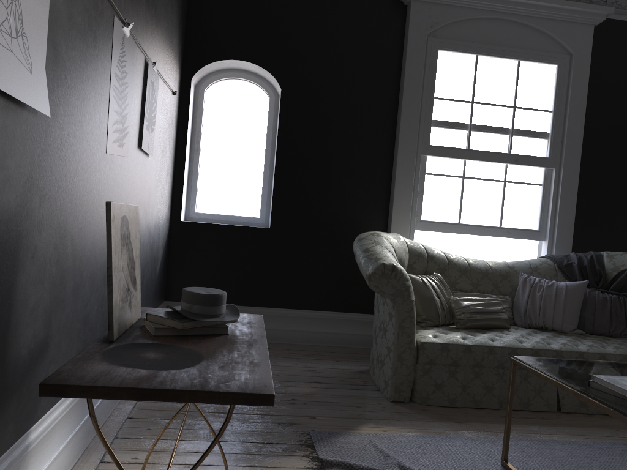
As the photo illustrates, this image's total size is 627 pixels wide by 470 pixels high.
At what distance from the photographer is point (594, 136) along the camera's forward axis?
5485mm

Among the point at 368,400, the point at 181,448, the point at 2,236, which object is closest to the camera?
the point at 2,236

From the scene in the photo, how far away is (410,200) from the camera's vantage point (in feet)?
16.9

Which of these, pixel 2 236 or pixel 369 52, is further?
pixel 369 52

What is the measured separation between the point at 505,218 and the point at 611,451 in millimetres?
2735

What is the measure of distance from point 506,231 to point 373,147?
1558 mm

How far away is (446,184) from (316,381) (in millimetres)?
2424

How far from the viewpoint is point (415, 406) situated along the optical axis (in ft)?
11.8

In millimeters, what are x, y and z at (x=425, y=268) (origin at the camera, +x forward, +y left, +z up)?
(4579, -948, -190)

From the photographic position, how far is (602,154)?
217 inches

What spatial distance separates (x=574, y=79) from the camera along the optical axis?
5.28 meters

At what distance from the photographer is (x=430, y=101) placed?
5154mm

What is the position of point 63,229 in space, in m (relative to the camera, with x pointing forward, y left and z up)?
(2.12, 0.98, 0.06)

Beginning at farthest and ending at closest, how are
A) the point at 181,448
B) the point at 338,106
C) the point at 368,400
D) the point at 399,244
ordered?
1. the point at 338,106
2. the point at 399,244
3. the point at 368,400
4. the point at 181,448

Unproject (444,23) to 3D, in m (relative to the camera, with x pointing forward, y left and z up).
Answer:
(5.11, -1.24, 2.09)

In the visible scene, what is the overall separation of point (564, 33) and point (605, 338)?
295 cm

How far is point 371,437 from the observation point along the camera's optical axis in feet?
9.74

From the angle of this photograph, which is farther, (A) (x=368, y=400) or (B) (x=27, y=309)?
(A) (x=368, y=400)

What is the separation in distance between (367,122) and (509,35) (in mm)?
1621

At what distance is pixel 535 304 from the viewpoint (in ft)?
14.6

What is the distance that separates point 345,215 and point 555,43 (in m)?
2.65

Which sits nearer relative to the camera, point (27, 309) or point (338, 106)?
point (27, 309)

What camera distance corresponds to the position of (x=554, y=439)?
3194 mm
